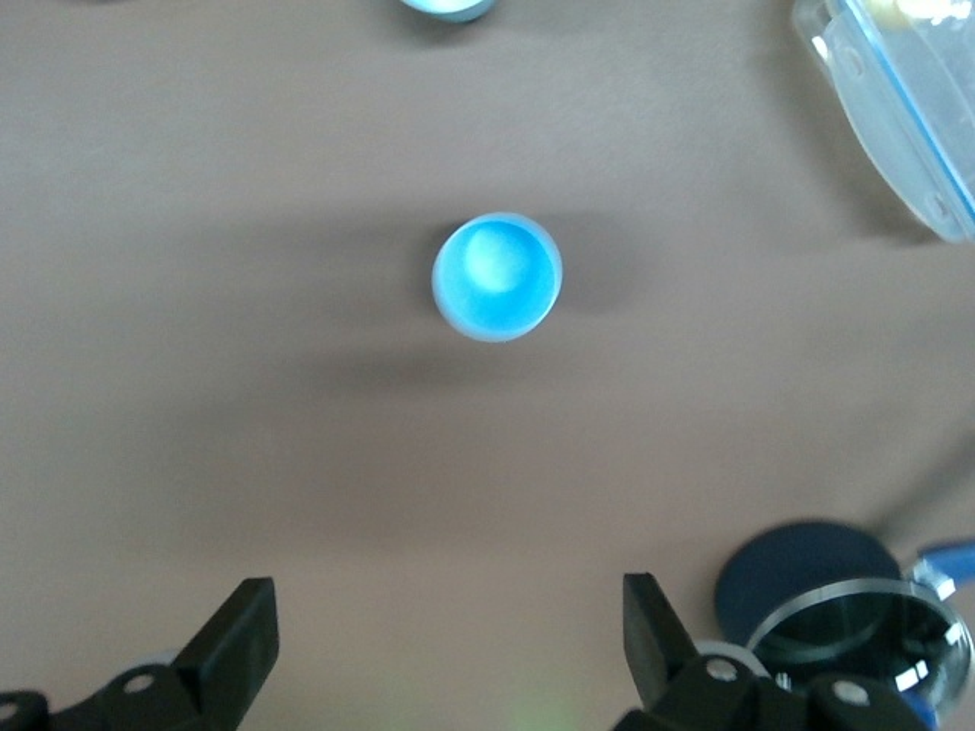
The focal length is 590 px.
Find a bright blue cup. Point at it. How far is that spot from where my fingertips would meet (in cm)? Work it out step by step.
Where the fingertips would meet: pixel (452, 582), depth ≈ 16.4 cm
Bright blue cup: pixel (498, 277), depth ≈ 41.2 cm
Forward = object depth - fingertip depth = 41.2 - 16.4 = 24.8 cm
Right of the fingertips ≈ 1.6 cm
Down from the fingertips ≈ -12.3 cm
Distance = √(forward² + right² + down²) = √(24.8² + 1.6² + (-12.3)²) = 27.7 cm
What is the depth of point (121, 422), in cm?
50.7
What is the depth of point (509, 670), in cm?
57.5
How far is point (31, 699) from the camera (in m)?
0.10
